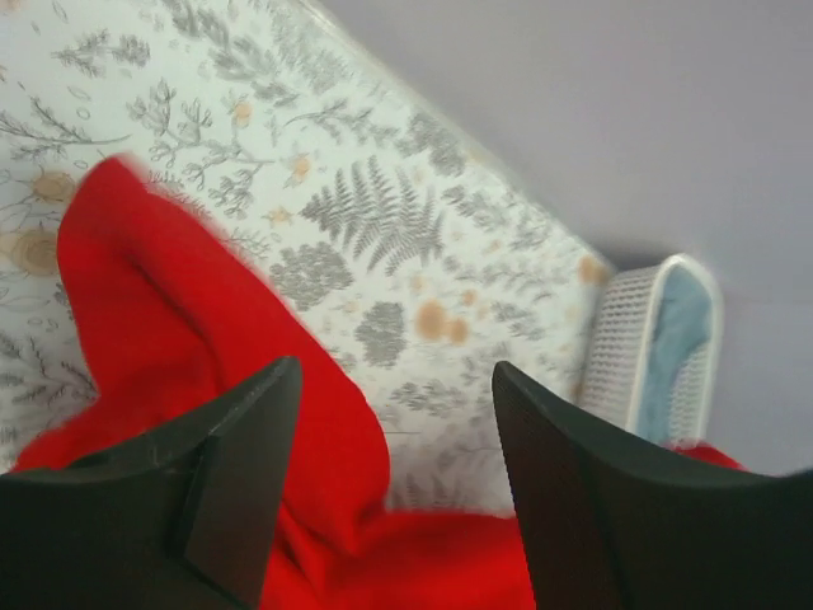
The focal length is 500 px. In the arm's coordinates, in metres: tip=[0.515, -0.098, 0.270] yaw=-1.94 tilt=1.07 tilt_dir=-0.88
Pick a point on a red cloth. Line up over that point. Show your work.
Red cloth: at (175, 323)
Going straight down, the gripper lands at: (171, 335)
Offset right in the image ≈ 0.002 m
Offset up in the image ≈ 0.007 m
Image right, in the arm's axes = (cos(yaw), sin(yaw)) = (cos(-1.94), sin(-1.94)) = (-0.361, -0.933)
Image up, in the arm's axes = (-sin(yaw), cos(yaw)) = (0.933, -0.361)
Move = offset right × image right + offset up × image up = 0.002 × (-0.361, -0.933) + 0.007 × (0.933, -0.361) = (0.006, -0.004) m
Target = tip + move = (0.515, -0.098) + (0.006, -0.004) = (0.521, -0.102) m
Length of the move = √(0.006² + (-0.004)²) = 0.007 m
Lined up to begin with (within 0.02 m)? 0.007 < 0.02, so yes
